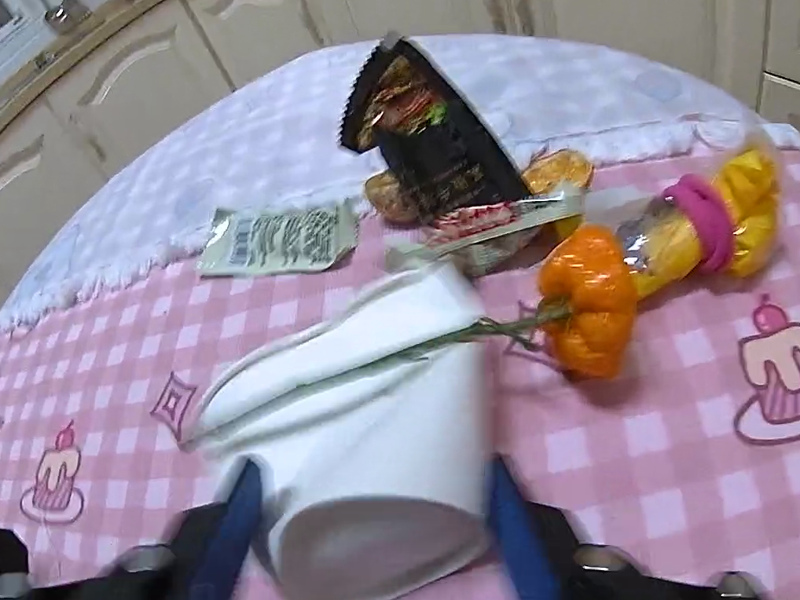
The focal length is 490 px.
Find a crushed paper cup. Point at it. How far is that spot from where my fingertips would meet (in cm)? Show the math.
Where the fingertips would meet: at (379, 477), depth ≈ 12.9 cm
Crushed paper cup: at (373, 461), depth ≈ 9.9 cm
Ahead = object depth - fingertip depth = 9.9 - 12.9 = -3.0 cm
Right of the fingertips ≈ -0.1 cm
Down from the fingertips ≈ -1.2 cm
Distance = √(ahead² + right² + down²) = √((-3.0)² + (-0.1)² + (-1.2)²) = 3.2 cm
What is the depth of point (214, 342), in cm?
19.8
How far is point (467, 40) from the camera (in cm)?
28.5
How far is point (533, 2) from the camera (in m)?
0.580
